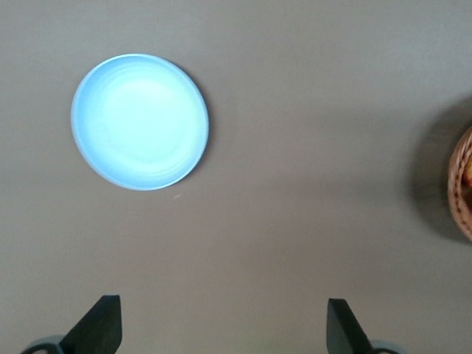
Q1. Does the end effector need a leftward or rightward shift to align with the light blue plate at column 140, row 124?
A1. Left

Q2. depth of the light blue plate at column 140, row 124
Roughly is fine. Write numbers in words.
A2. Fifty-three centimetres

